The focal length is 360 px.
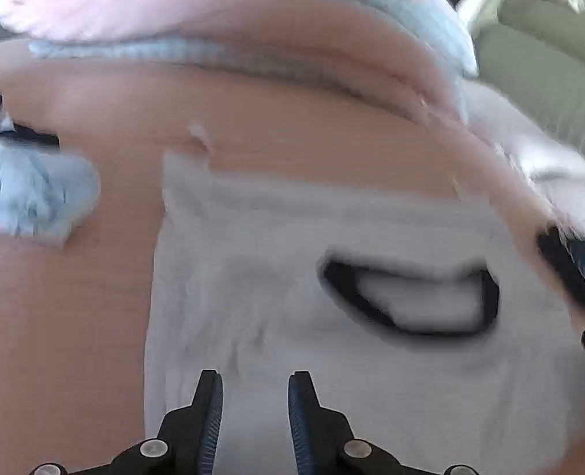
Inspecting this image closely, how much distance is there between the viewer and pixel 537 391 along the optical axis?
208mm

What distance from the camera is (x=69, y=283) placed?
17.9 cm

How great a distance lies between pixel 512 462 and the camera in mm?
159

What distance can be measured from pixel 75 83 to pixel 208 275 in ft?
1.43

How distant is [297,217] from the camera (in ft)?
0.92

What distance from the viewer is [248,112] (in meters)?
0.43

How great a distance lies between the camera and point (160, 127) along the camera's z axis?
0.35 m

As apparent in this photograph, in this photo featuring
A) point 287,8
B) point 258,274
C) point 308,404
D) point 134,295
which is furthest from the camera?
point 287,8

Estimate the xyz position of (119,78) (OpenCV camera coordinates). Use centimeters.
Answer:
(-25.6, -25.8, 46.5)

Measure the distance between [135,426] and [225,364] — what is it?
57 millimetres

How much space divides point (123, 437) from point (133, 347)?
4.9 cm

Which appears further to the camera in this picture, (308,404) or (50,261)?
(50,261)

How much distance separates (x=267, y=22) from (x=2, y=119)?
0.42m

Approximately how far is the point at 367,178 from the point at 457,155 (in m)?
0.27

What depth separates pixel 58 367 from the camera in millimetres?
140

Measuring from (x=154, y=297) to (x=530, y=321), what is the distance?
1.029ft

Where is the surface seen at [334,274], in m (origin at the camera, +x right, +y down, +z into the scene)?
(0.029, 0.024, 0.238)

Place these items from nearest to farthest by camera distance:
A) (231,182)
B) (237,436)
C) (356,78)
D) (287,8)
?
(237,436) → (231,182) → (287,8) → (356,78)

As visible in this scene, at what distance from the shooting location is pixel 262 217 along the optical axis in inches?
10.65

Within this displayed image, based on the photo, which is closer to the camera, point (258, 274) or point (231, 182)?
point (258, 274)

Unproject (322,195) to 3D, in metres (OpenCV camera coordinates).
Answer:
(0.027, -0.038, 0.317)

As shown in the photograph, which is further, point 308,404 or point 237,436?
point 237,436

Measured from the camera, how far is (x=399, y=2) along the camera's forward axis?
52.7cm
